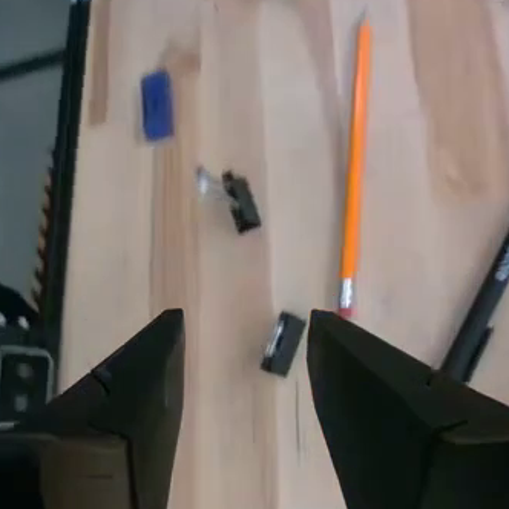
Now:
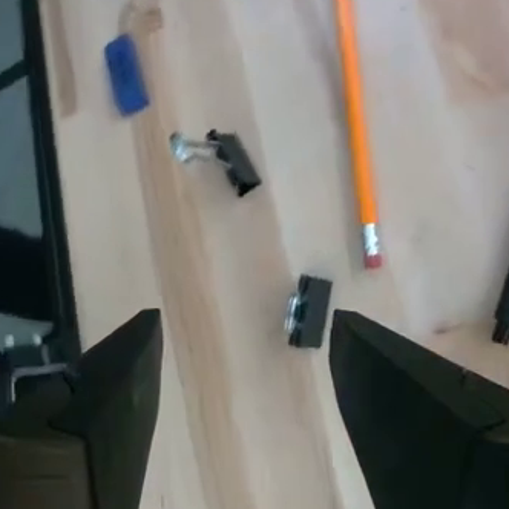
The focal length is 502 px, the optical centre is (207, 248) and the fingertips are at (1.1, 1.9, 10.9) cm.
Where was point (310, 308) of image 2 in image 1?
[285, 341]
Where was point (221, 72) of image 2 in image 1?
[244, 124]
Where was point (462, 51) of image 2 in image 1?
[447, 156]
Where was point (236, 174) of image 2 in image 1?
[242, 213]
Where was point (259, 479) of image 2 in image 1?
[208, 484]
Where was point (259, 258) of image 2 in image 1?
[247, 290]
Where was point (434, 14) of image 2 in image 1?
[431, 122]
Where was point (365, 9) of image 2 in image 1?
[376, 102]
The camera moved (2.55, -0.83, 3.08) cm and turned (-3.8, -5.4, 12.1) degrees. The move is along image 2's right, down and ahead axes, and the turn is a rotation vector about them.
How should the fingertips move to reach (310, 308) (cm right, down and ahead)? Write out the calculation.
Match in image 1: (285, 341)
Lens distortion: small
Corrected for the turn = (285, 341) rotated by (3.8, 5.4, -12.1) degrees = (348, 285)
Shift in x = 348 - 310 = 38 px
Pixels from centre = 348 - 207 = 141 px
Depth = (focal length * move right - pixels from centre * move ahead) / shift = (502 * 2.55 - 141 * 3.08) / 38 = (1280.1 - 434.28) / 38 = 845.82 / 38 = 22.3 cm
Right of the camera = (x - centre x) * depth / focal length = (310 - 207) * 22.3 / 502 = 4.6 cm
Down from the camera = (y - centre y) * depth / focal length = (308 - 248) * 22.3 / 502 = 2.7 cm
From the fingertips = (right, down, depth) - fingertips = (4.6, 2.7, 22.3) - (1.1, 1.9, 10.9) = (3.5, 0.8, 11.4) cm
If I closed now, would that point be between the fingertips? no
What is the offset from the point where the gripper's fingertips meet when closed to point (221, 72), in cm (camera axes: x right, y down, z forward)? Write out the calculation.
Match in image 1: (244, 124)
Lens distortion: small
Corrected for the turn = (244, 124) rotated by (3.8, 5.4, -12.1) degrees = (262, 77)
Shift in x = 262 - 221 = 41 px
Pixels from centre = 262 - 207 = 55 px
Depth = (focal length * move right - pixels from centre * move ahead) / shift = (502 * 2.55 - 55 * 3.08) / 41 = (1280.1 - 169.4) / 41 = 1110.7 / 41 = 27.1 cm
Right of the camera = (x - centre x) * depth / focal length = (221 - 207) * 27.1 / 502 = 0.8 cm
Down from the camera = (y - centre y) * depth / focal length = (72 - 248) * 27.1 / 502 = -9.5 cm
From the fingertips = (right, down, depth) - fingertips = (0.8, -9.5, 27.1) - (1.1, 1.9, 10.9) = (-0.3, -11.4, 16.2) cm
If I closed now, would that point be between the fingertips? no
